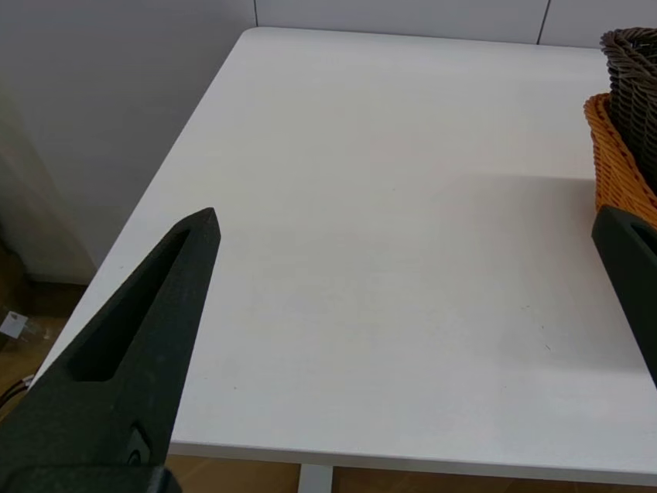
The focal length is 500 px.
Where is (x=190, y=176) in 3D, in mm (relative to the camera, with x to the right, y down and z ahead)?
(-123, -64, 464)

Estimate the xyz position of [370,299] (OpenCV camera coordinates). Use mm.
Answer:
(31, 38, 361)

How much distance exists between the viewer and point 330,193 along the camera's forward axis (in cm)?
44.8

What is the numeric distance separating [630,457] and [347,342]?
183 millimetres

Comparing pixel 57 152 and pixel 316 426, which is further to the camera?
pixel 57 152

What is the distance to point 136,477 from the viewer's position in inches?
2.36

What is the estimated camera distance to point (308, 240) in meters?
0.40

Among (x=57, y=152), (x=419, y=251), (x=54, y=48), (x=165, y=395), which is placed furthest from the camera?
(x=57, y=152)

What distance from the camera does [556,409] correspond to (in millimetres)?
296

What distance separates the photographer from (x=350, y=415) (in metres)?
0.30

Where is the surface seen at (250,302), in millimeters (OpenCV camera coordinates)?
(-54, 39, 359)

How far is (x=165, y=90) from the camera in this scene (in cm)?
81.6

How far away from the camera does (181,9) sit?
0.72 m

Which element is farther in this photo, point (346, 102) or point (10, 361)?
point (10, 361)

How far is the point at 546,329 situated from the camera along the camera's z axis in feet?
1.11

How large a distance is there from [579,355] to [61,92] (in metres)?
0.85

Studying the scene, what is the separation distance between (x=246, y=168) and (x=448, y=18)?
416mm

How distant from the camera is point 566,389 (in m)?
0.30

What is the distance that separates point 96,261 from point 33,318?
21.4 centimetres

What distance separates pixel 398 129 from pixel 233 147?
17.3 cm

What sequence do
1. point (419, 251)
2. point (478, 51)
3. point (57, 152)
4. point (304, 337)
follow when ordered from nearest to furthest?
point (304, 337) → point (419, 251) → point (478, 51) → point (57, 152)

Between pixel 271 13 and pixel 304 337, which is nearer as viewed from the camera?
pixel 304 337

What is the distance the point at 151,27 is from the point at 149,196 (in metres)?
0.42
